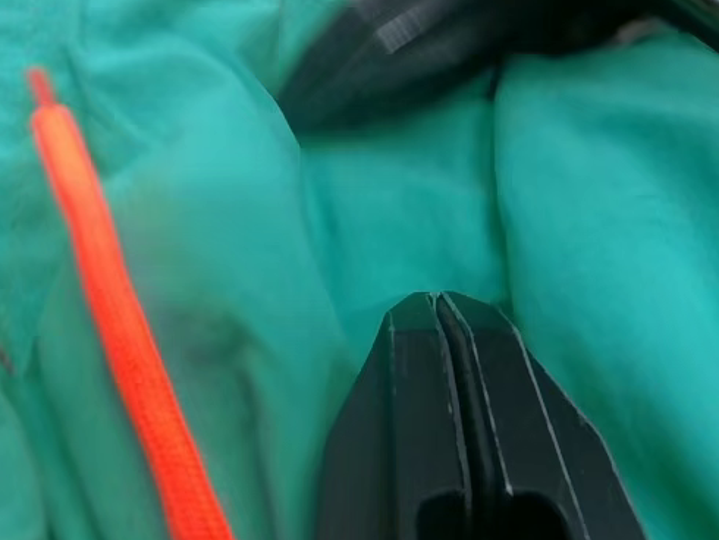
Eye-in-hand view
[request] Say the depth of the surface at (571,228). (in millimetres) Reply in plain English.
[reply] The distance from the camera to the surface at (571,228) is 96 mm.
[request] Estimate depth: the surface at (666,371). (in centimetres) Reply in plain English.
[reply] In this image, the depth of the surface at (666,371) is roughly 7.9 cm.
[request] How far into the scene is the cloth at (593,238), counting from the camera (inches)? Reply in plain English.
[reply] The distance from the camera to the cloth at (593,238) is 3.7 in.
